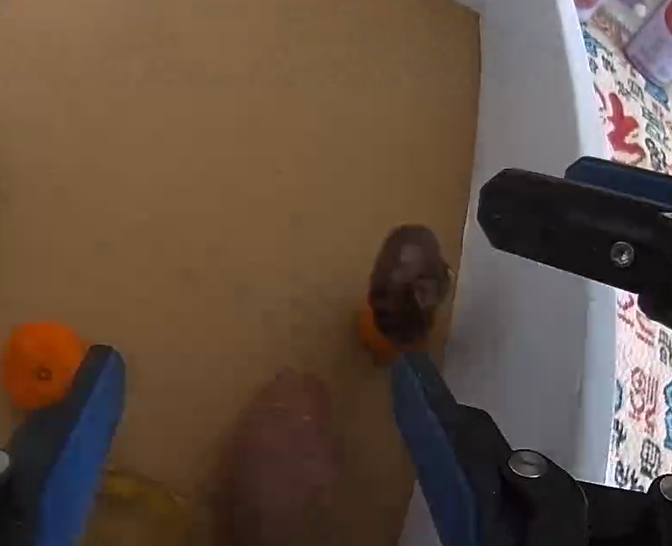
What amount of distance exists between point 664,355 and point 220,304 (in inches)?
11.08

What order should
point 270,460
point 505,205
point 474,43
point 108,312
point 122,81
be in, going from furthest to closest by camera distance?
point 474,43
point 122,81
point 108,312
point 270,460
point 505,205

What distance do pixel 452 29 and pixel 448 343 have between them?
243mm

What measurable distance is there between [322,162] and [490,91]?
0.130 metres

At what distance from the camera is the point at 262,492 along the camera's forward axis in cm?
16.4

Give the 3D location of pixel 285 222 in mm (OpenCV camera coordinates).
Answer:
(-22, -22, 237)

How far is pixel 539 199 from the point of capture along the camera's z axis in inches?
4.59

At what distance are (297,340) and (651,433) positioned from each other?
0.735ft

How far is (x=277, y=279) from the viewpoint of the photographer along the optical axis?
224 mm

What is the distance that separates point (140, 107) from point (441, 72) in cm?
19.5

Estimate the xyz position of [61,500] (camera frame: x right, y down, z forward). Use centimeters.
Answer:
(-4.1, 3.7, 7.2)

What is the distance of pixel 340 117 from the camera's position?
27.7cm

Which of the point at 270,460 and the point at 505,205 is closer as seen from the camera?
the point at 505,205

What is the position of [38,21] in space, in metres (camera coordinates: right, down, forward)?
(-0.157, -0.134, 0.234)

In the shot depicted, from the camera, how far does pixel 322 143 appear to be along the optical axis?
0.265 m

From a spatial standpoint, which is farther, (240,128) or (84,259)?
(240,128)

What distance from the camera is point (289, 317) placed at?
0.218m

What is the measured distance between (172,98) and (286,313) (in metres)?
0.119

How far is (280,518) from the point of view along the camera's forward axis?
161 mm

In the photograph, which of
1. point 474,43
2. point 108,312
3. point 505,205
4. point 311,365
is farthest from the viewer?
point 474,43

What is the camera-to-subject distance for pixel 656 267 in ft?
0.281

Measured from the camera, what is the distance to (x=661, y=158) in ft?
1.335

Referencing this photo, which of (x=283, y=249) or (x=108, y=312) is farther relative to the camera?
(x=283, y=249)
